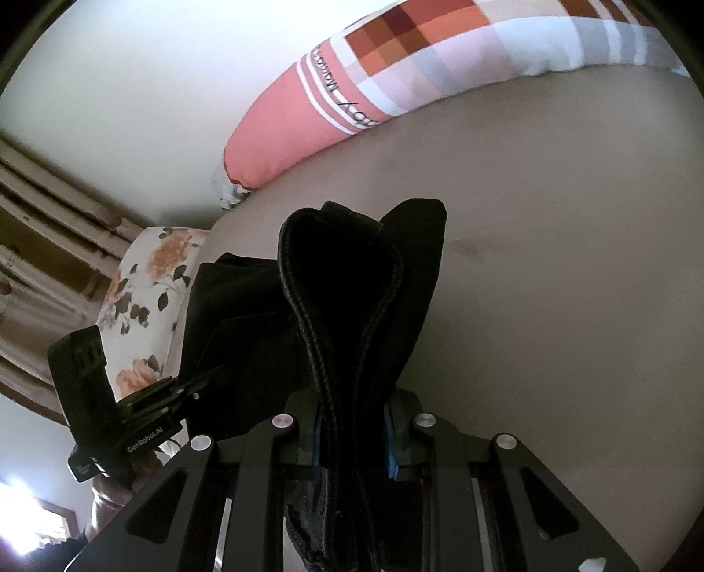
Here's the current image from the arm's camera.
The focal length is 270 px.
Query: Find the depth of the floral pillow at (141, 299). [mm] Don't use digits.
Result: six hundred seventeen millimetres
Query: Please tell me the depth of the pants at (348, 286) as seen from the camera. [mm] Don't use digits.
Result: one hundred fourteen millimetres
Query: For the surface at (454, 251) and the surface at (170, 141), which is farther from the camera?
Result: the surface at (170, 141)
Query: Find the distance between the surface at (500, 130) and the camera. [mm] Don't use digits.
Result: two hundred seven millimetres
